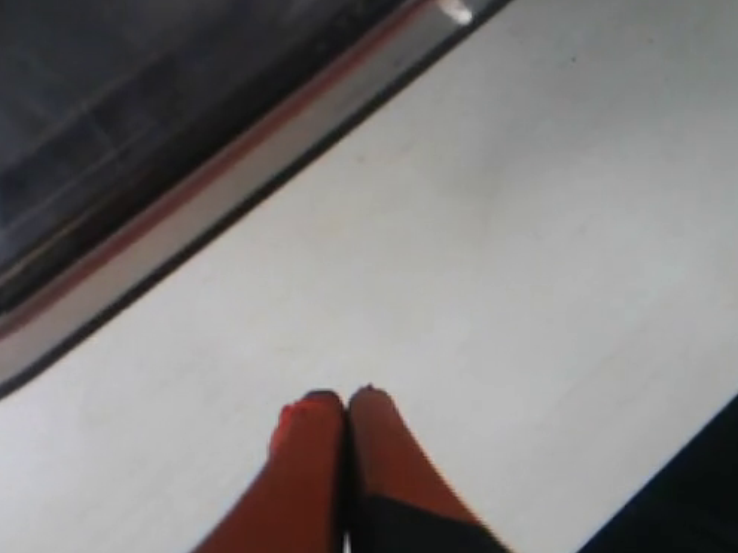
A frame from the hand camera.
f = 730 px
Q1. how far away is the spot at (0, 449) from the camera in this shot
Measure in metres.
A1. It's about 0.184 m away.

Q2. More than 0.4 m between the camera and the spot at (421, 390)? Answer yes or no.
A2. no

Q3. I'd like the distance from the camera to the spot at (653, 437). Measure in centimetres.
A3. Somewhere near 22.9 cm.

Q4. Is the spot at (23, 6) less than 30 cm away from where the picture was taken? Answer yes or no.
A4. yes

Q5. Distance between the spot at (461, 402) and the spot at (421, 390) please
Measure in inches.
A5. Just about 0.5 in.

